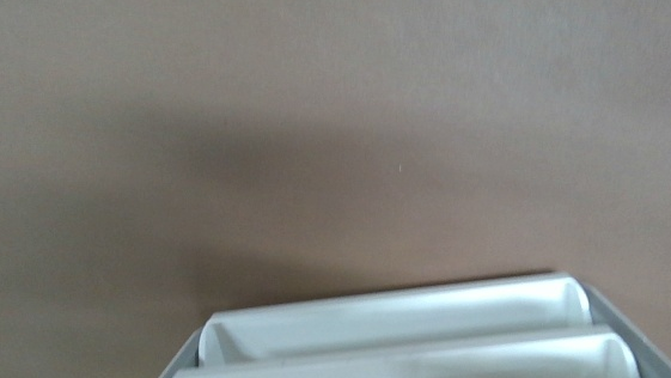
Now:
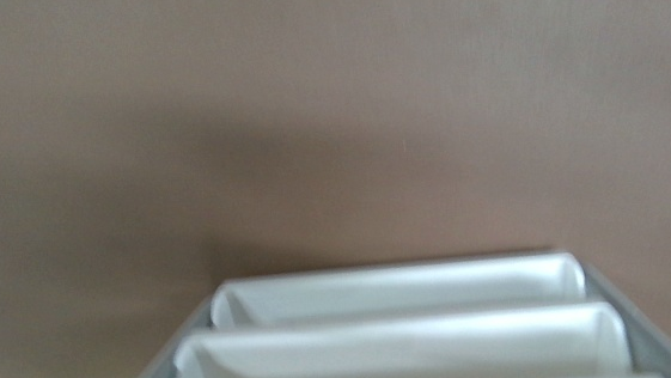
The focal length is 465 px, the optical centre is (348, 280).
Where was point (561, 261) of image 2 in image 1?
[564, 284]
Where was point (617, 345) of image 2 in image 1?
[628, 377]
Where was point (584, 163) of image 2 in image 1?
[585, 181]
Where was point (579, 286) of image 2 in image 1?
[583, 310]
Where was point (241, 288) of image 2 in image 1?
[229, 319]
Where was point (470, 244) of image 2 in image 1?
[468, 267]
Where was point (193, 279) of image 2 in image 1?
[180, 309]
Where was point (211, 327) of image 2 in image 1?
[198, 363]
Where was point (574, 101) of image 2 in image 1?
[573, 118]
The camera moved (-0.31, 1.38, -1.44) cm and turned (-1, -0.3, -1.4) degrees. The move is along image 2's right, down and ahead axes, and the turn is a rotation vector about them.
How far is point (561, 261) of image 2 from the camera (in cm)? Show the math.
Match in image 1: (564, 284)
Lens distortion: small
Corrected for the turn = (564, 284) rotated by (1, 0.3, 1.4) degrees = (567, 281)
Disparity in y = 281 - 261 = 20 px
Pixels from centre = 281 - 280 = 1 px
Depth = (focal length * move down - pixels from centre * move ahead) / disparity = (465 * 1.38 - 1 * (-1.44)) / 20 = (641.7 - (-1.44)) / 20 = 643.14 / 20 = 32.2 cm
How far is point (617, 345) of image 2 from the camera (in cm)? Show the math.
Match in image 1: (628, 377)
Lens distortion: small
Corrected for the turn = (628, 377) rotated by (1, 0.3, 1.4) degrees = (628, 376)
Disparity in y = 376 - 345 = 31 px
Pixels from centre = 376 - 280 = 96 px
Depth = (focal length * move down - pixels from centre * move ahead) / disparity = (465 * 1.38 - 96 * (-1.44)) / 31 = (641.7 - (-138.24)) / 31 = 779.94 / 31 = 25.2 cm
